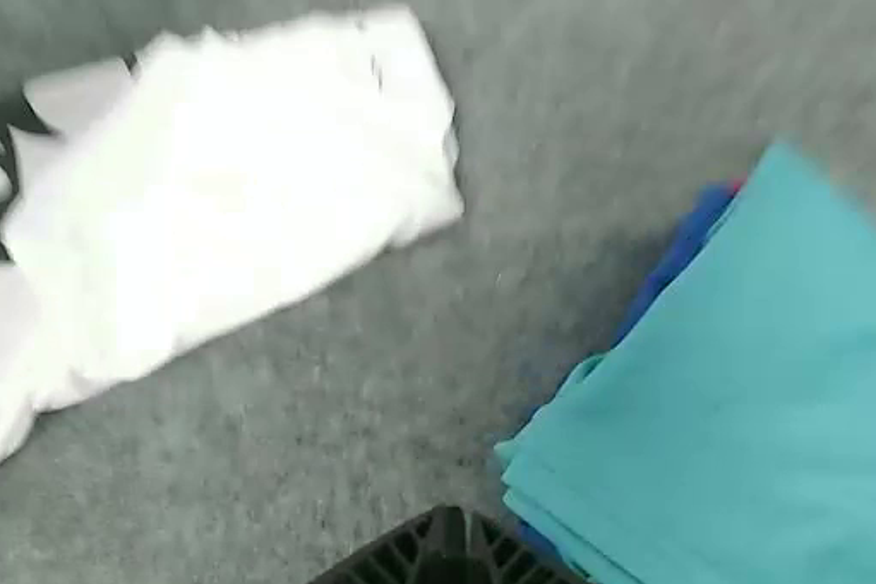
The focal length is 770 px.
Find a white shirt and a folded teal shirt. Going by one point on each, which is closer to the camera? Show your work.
White shirt: pixel (211, 218), depth ≈ 29.9 cm
Folded teal shirt: pixel (792, 423), depth ≈ 25.2 cm
Depths: 25.2 < 29.9
Closer: folded teal shirt
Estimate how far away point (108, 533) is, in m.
0.274
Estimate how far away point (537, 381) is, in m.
0.307
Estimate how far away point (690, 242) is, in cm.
28.1
